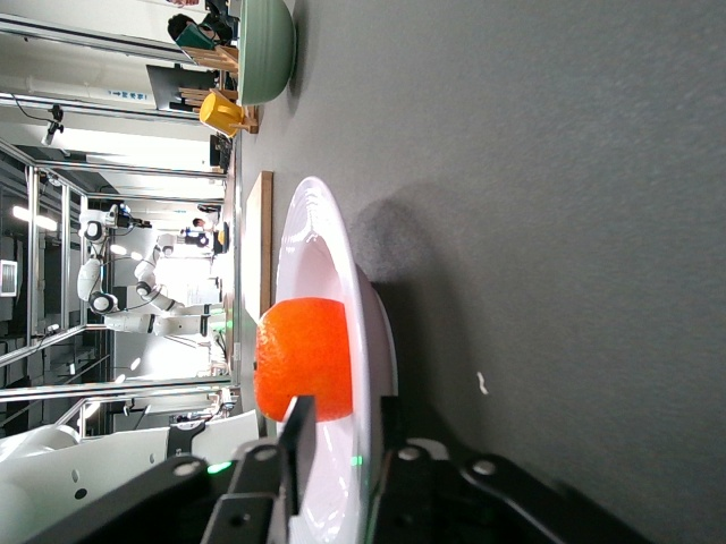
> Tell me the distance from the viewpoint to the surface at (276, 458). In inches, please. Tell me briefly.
That's 4.7 inches.
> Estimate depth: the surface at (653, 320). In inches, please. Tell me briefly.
I'd estimate 3.5 inches.
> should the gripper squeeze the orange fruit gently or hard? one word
Gently
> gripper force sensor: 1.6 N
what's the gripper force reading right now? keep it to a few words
1.6 N
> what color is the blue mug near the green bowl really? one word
Yellow
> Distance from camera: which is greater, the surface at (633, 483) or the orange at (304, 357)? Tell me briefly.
The orange at (304, 357) is further away.
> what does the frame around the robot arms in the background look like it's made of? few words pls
Shiny metal bars
